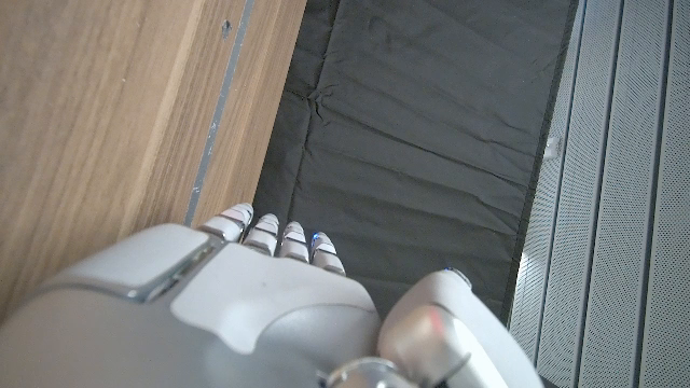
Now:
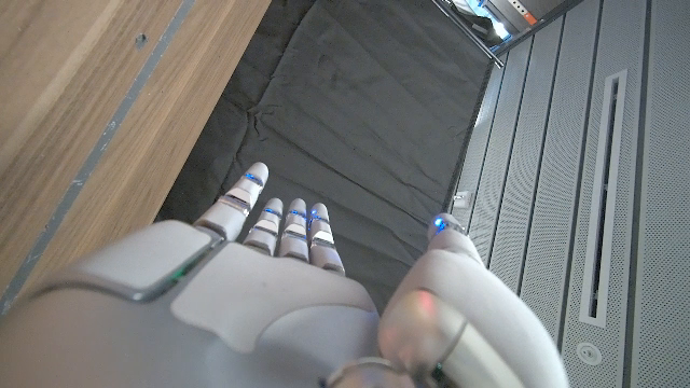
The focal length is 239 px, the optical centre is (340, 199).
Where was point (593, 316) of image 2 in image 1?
out of view
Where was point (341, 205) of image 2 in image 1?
[415, 177]
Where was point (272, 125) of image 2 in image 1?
[333, 107]
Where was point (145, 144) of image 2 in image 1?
[236, 145]
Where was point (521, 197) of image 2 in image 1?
[637, 130]
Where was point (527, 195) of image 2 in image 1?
[648, 125]
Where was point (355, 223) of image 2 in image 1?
[433, 195]
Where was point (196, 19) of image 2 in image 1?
out of view
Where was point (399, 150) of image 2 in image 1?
[472, 103]
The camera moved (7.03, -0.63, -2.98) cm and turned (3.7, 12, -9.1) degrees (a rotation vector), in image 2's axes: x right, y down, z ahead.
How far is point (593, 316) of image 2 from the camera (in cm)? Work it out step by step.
Match in image 1: out of view, so can't triangulate
Depth ≈ 99.6 cm
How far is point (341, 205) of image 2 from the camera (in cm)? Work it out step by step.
Match in image 1: (415, 177)
Lens distortion: small
With the camera's turn undone = (415, 177) rotated by (-3.7, -12, 9.1) degrees = (364, 201)
Parallax in x = 364 - 341 = 23 px
Pixels from centre = 364 - 340 = 24 px
Depth = (focal length * move right - pixels from centre * move ahead) / parallax = (239 * 7.03 - 24 * (-2.98)) / 23 = (1680.17 - (-71.52)) / 23 = 1751.69 / 23 = 76.2 cm
